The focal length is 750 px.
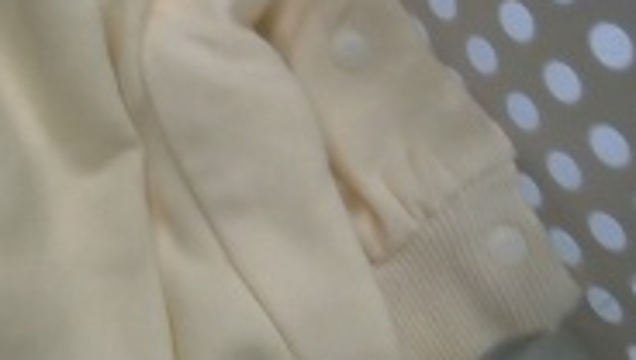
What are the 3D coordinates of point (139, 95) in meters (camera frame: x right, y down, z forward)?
(-0.038, -0.018, 0.155)

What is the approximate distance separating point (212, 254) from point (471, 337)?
62mm

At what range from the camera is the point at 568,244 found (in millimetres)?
173

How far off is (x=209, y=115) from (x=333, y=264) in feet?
0.129

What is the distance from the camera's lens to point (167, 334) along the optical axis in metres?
0.145

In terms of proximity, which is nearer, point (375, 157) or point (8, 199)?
point (8, 199)

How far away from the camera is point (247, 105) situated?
155 millimetres

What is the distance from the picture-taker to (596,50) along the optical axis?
0.138 meters

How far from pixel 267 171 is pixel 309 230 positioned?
1.4 cm

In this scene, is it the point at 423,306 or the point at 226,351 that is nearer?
the point at 226,351

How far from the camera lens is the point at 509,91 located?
0.162 meters

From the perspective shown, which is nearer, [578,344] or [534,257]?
[534,257]

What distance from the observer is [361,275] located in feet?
0.498

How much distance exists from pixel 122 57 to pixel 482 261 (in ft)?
0.290

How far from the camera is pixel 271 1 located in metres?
0.174

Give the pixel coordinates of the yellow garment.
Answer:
[98,237]

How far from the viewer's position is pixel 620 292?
167 millimetres

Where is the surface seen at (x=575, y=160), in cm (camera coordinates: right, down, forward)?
(5.2, -0.4, 15.7)
